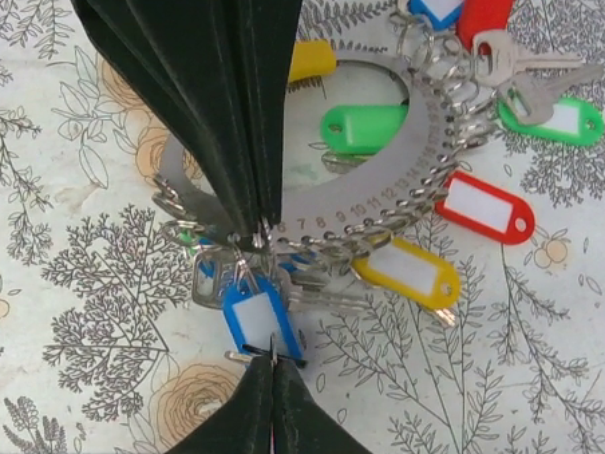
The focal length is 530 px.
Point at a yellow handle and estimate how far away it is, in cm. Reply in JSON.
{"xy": [315, 59], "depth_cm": 21.7}
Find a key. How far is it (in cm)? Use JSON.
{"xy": [507, 59], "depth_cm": 23.3}
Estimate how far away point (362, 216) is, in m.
0.179
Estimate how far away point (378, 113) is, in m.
0.217
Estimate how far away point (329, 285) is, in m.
0.212
